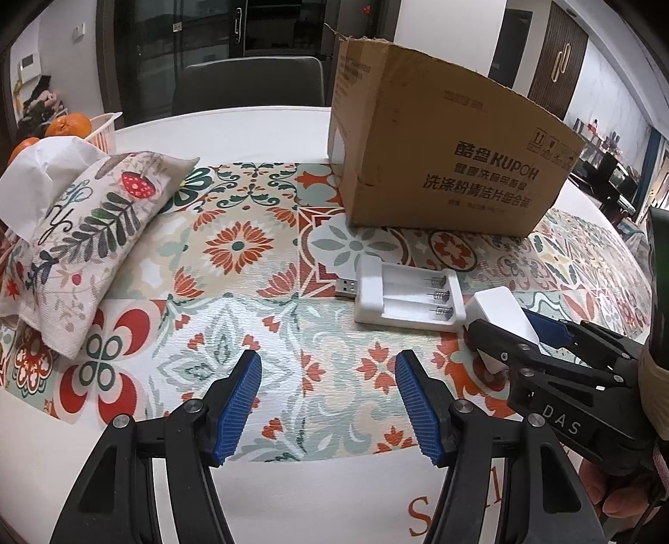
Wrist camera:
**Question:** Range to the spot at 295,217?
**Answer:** 22.2 cm

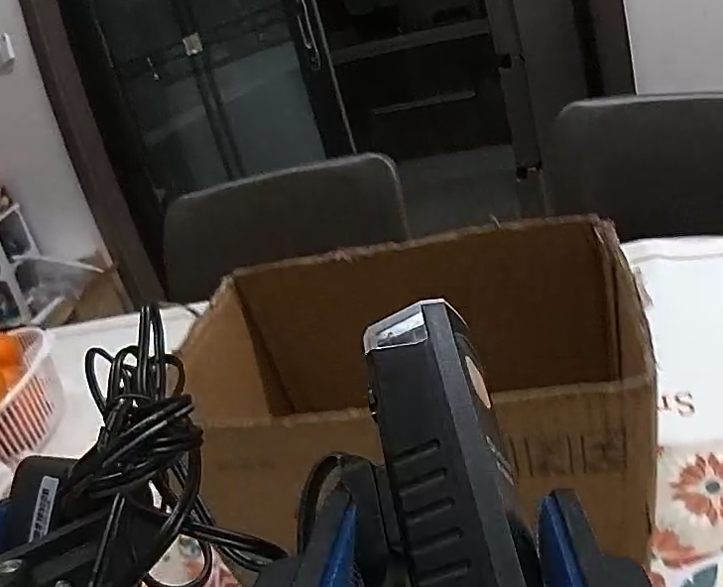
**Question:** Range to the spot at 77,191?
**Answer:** 174.3 cm

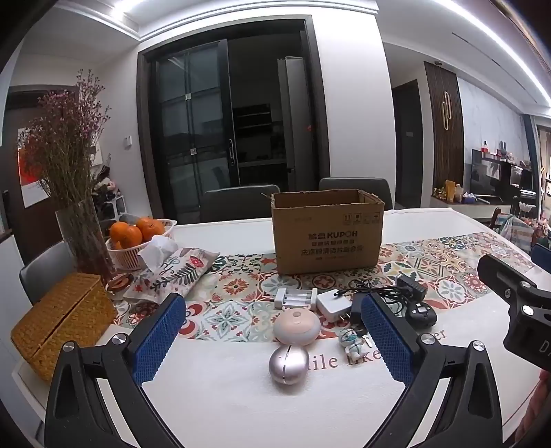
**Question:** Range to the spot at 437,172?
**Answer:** 213.6 cm

